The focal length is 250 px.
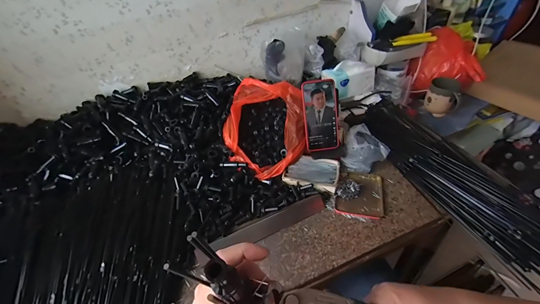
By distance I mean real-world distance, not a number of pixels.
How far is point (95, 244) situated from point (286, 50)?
0.70 metres

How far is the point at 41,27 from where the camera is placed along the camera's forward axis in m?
0.61

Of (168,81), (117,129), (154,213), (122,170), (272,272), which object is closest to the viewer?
(272,272)

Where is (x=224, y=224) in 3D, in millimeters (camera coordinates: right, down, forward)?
(-98, 157, 540)

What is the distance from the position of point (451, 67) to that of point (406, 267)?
1023 millimetres

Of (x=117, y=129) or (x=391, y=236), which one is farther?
(x=117, y=129)

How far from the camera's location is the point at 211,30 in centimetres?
75.5

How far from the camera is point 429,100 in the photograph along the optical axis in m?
0.82

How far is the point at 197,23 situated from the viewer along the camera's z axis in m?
0.73

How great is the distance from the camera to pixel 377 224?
0.52m

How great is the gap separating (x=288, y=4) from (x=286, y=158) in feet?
1.71

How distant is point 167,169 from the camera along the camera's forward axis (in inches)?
24.41

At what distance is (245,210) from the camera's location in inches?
22.09

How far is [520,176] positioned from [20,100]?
71.10 inches

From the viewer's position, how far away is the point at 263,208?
1.866 feet

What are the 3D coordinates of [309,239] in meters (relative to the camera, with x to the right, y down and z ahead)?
(0.081, 0.181, 0.518)

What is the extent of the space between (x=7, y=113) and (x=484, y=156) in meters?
1.76

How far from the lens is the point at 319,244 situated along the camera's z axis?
0.51m

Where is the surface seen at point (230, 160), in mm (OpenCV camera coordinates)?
(-97, 22, 614)

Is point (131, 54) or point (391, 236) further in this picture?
point (131, 54)

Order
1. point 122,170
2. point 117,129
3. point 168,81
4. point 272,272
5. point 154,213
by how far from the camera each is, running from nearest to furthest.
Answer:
point 272,272 → point 154,213 → point 122,170 → point 117,129 → point 168,81

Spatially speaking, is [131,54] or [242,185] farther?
[131,54]

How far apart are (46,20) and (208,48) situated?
390mm
